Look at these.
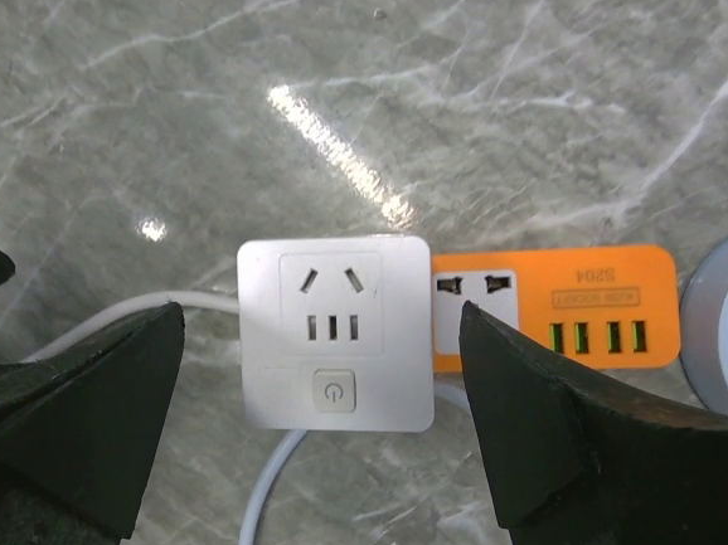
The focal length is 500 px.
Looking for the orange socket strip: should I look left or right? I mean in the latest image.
right
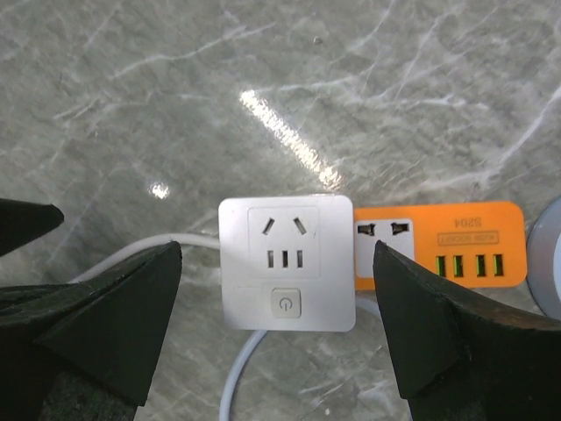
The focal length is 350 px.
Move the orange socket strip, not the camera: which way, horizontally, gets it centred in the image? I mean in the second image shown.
left
